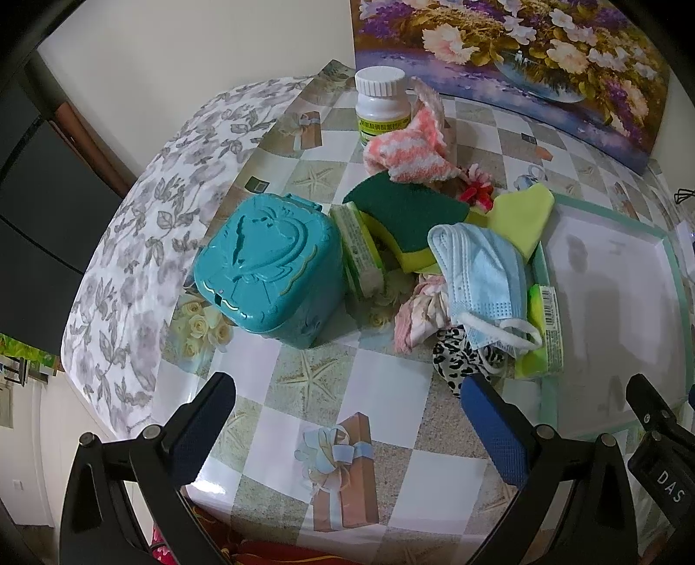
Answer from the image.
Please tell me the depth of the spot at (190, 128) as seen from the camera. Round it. 0.40 m
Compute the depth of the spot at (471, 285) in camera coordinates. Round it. 0.15 m
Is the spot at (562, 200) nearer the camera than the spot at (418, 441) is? Nope
